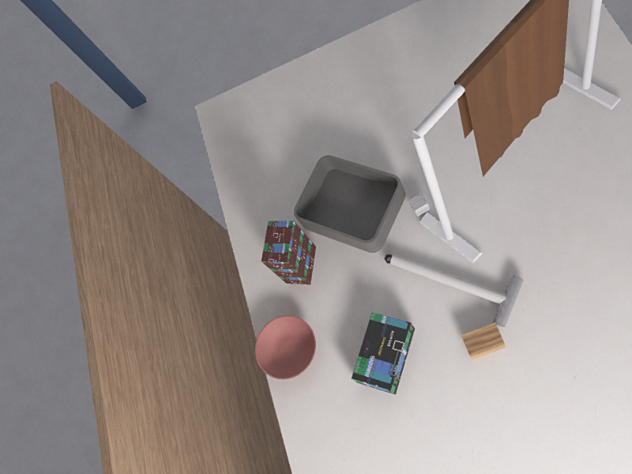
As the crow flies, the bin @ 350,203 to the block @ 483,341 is 1.5 feet.
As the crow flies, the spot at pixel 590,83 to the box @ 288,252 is 2.6 feet.
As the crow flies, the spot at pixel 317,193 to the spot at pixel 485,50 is 2.1 feet.
